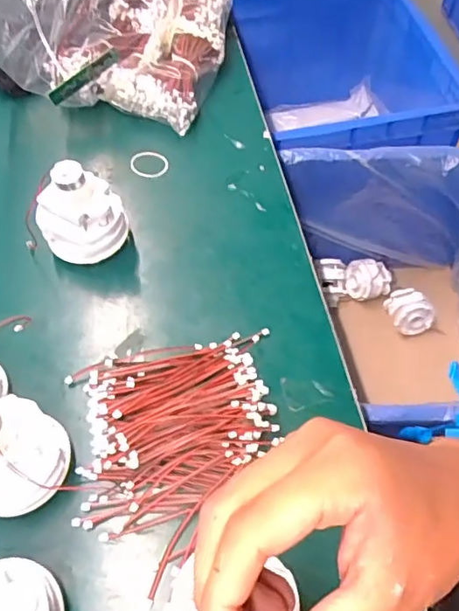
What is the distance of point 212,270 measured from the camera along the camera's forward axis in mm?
482

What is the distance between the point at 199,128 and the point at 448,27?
1.968 m

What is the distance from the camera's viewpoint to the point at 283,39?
47.24 inches

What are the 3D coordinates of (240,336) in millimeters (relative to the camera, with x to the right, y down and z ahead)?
(9, 25, 440)

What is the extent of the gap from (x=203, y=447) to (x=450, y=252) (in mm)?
734

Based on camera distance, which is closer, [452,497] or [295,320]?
[452,497]

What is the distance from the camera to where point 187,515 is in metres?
0.372

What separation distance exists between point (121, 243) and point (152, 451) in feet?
0.641

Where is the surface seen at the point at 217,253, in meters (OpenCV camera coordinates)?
(-0.011, -0.047, 0.494)

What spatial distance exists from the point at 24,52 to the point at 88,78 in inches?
2.79

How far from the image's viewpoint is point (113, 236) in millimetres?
473

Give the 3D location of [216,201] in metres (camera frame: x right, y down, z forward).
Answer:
(-0.013, -0.100, 0.530)

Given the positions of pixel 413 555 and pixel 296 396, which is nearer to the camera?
pixel 413 555

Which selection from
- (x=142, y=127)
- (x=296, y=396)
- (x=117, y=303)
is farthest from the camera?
(x=142, y=127)

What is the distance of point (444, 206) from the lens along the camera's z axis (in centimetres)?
86.7

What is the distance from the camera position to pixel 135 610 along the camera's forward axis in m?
0.346

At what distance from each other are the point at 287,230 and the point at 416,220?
478mm

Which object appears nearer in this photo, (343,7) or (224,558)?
(224,558)

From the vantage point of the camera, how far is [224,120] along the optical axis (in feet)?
1.919

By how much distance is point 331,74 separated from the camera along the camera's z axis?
1293 mm

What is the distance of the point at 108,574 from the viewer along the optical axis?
0.356 metres

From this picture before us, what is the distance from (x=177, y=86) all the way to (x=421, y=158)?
409 millimetres

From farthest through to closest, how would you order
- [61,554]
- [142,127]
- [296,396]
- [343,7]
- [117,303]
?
[343,7] → [142,127] → [117,303] → [296,396] → [61,554]
